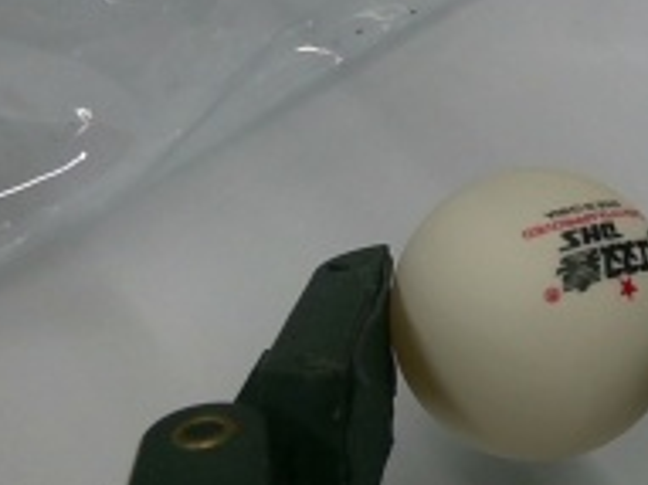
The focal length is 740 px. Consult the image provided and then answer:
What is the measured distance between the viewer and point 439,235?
3.15 inches

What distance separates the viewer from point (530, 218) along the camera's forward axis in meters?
0.07

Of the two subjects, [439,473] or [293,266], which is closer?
[439,473]

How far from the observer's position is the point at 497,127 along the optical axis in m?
0.17

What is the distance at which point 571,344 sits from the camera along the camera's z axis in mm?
69

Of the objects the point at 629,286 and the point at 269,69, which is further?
the point at 269,69

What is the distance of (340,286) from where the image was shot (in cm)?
9.0

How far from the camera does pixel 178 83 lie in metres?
0.19

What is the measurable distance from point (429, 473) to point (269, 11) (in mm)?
124

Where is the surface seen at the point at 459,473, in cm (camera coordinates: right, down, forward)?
(2.4, 4.2, 13.0)

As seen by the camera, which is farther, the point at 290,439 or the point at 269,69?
the point at 269,69

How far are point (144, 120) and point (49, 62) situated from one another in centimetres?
3.3

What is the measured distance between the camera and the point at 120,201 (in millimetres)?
173

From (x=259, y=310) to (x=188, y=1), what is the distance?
9.3 cm

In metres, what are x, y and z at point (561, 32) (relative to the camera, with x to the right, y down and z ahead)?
(0.060, -0.053, 0.180)

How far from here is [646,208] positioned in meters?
0.15

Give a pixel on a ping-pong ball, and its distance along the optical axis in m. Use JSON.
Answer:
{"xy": [537, 313], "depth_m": 0.070}

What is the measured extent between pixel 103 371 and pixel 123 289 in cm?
1.8
